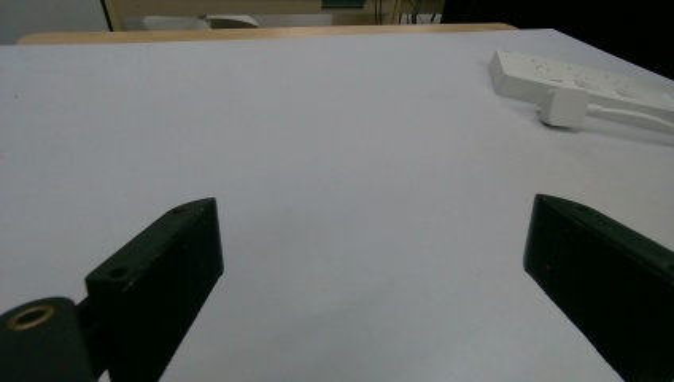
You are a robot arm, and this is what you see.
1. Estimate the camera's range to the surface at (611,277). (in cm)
About 7.0 centimeters.
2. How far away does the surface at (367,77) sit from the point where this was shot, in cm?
That's 37.5 centimeters.
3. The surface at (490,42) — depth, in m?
Looks like 0.534 meters.
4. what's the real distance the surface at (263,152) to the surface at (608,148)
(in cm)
Best guess: 32.1 centimeters.
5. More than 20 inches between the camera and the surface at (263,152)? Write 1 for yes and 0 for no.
0
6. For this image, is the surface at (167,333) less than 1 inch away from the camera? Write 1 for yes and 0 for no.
0
